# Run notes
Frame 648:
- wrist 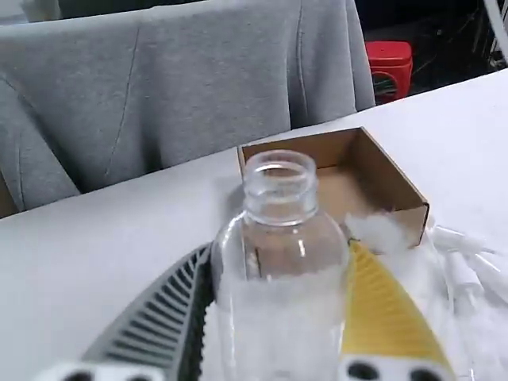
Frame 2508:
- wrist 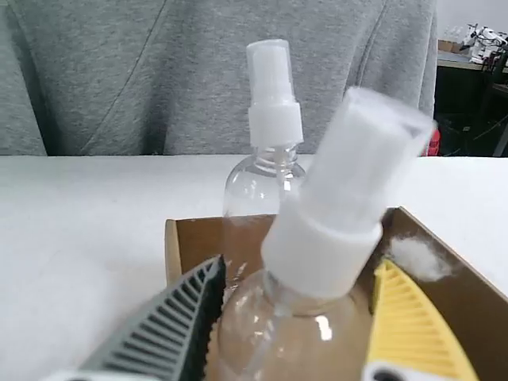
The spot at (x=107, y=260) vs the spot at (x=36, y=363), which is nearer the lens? The spot at (x=36, y=363) is the nearer one.
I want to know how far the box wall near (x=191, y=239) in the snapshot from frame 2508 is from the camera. It's 0.205m away.
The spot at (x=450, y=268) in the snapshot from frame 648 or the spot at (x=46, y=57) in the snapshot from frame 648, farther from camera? The spot at (x=46, y=57) in the snapshot from frame 648 lies farther out.
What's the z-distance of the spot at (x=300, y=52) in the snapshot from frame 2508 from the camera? That's 0.346m.
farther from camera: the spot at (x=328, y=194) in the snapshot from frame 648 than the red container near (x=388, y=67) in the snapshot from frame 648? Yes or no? no
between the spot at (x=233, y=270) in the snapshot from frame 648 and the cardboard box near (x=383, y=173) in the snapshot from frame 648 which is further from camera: The cardboard box near (x=383, y=173) in the snapshot from frame 648, it's more distant.
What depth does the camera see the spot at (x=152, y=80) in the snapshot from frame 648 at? Roughly 0.431m.
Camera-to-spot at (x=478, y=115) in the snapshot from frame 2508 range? Looks like 1.633m.
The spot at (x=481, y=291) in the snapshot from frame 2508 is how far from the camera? 0.176m from the camera.
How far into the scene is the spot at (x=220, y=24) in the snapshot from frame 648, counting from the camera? About 0.421m.
